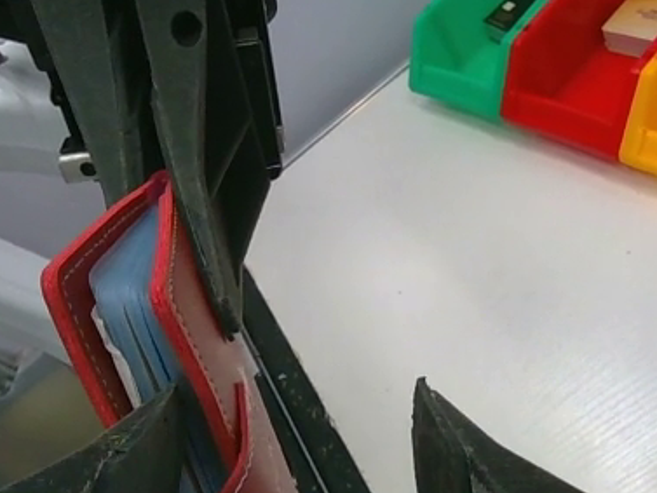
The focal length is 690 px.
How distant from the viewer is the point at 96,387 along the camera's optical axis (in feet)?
0.427

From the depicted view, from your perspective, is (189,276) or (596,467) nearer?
(189,276)

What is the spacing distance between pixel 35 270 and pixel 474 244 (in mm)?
348

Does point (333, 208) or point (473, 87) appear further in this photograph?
point (333, 208)

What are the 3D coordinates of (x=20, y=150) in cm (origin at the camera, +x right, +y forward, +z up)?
(-15.3, 34.3, 4.7)

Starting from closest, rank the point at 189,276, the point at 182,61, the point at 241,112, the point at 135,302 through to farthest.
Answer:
1. the point at 135,302
2. the point at 189,276
3. the point at 182,61
4. the point at 241,112

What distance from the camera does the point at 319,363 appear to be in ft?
1.963

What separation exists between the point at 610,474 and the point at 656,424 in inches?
1.74

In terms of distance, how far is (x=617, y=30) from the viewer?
23.82 inches

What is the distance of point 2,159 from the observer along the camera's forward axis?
0.348 metres

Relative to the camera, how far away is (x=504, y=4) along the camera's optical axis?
2.321 feet

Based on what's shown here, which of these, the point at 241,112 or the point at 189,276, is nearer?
the point at 189,276

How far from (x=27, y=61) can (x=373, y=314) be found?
35.8 centimetres

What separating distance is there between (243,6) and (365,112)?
0.555m

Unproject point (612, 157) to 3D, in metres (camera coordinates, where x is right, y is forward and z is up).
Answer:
(0.221, 0.540, 0.068)

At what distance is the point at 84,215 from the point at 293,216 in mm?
246

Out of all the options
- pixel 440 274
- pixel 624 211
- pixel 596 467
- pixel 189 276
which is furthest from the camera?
pixel 440 274

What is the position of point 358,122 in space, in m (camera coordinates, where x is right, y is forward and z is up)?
(0.032, 0.763, 0.133)

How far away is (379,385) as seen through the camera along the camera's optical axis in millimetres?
554

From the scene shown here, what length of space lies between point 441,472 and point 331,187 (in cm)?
62.4

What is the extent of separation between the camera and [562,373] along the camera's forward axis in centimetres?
48.4

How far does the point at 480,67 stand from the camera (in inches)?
27.90

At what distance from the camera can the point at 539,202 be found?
0.580 m
